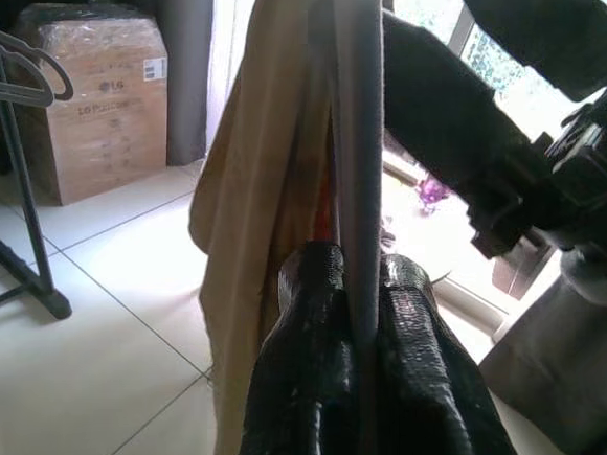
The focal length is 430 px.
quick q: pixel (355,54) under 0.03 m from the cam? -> nope
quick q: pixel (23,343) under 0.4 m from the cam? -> nope
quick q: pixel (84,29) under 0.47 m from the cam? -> nope
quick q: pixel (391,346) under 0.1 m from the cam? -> yep
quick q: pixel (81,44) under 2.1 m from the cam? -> yep
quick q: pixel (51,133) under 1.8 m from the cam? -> yep
